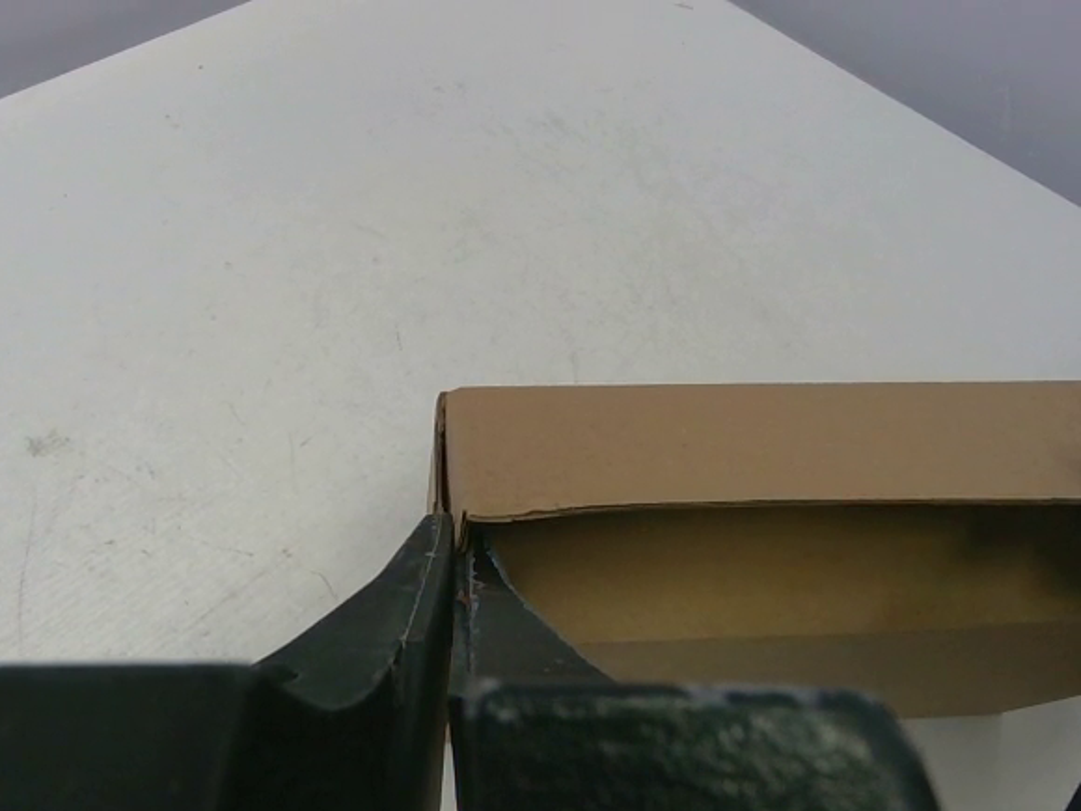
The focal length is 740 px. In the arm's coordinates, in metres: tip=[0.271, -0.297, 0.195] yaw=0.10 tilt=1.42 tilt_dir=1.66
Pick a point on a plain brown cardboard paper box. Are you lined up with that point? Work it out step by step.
Plain brown cardboard paper box: pixel (876, 539)
Spot straight below the gripper: (456, 540)
Gap right in the picture ≈ 0.098 m
Gap up in the picture ≈ 0.009 m
Picture right, in the arm's axes = (cos(yaw), sin(yaw)) = (cos(0.10), sin(0.10)) = (0.995, 0.100)
Picture up, in the arm's axes = (-sin(yaw), cos(yaw)) = (-0.100, 0.995)
Move = gap right * picture right + gap up * picture up = 0.098 * (0.995, 0.100) + 0.009 * (-0.100, 0.995) = (0.097, 0.019) m
Target = tip + move = (0.271, -0.297) + (0.097, 0.019) = (0.368, -0.278) m
Length of the move = sqrt(0.097^2 + 0.019^2) = 0.099 m
Lined up (within 0.02 m)? 0.099 >= 0.02, so no
